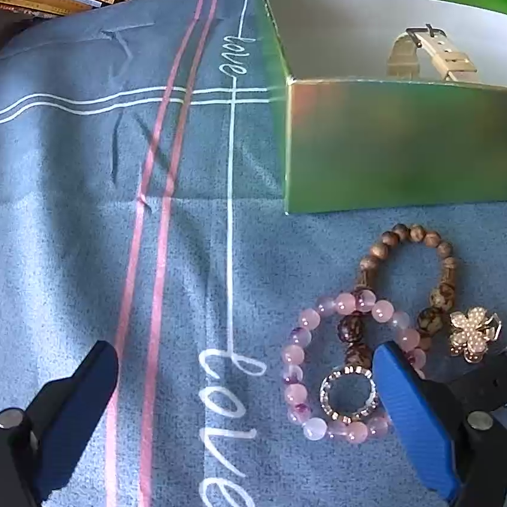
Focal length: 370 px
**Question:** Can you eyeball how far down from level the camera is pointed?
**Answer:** ~59°.

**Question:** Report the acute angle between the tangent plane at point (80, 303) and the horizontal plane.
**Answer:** ~0°.

